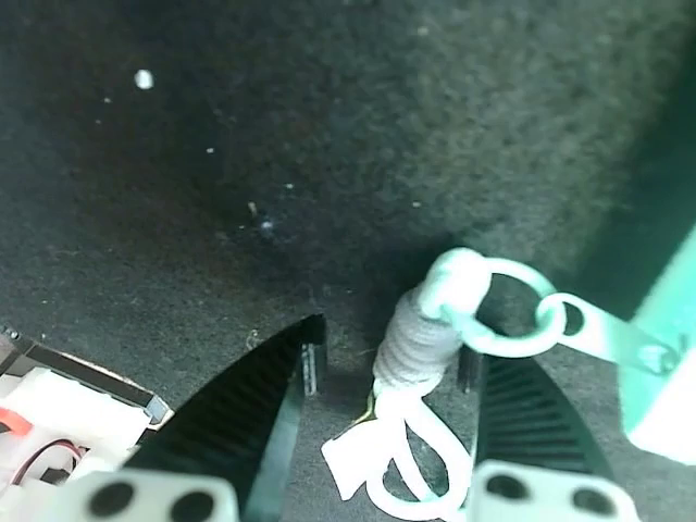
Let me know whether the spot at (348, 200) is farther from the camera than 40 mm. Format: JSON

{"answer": true}

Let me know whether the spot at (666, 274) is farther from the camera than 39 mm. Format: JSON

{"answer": true}

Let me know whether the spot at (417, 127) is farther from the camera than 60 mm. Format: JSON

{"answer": true}

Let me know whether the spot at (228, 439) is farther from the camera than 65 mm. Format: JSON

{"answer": true}

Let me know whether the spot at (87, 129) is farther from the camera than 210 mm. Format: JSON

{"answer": false}

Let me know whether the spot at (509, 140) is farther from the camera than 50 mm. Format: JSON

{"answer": true}

